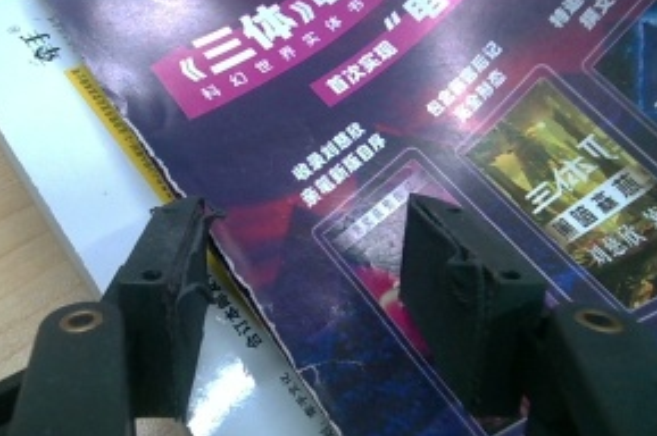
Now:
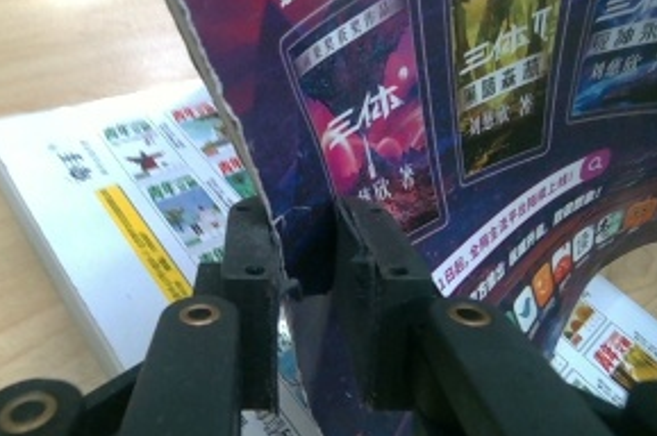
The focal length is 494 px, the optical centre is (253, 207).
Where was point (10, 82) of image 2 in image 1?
out of view
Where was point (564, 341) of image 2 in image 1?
out of view
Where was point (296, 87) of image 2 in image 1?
moved
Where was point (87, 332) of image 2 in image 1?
[61, 239]
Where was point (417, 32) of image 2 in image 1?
moved
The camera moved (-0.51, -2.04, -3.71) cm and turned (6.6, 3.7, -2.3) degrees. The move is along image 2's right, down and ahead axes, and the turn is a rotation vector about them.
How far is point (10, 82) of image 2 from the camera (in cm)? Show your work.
Same point in image 1: out of view, so can't triangulate
Estimated depth: about 24.0 cm
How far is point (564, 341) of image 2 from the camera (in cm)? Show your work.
Same point in image 1: out of view, so can't triangulate
Estimated depth: about 19.6 cm
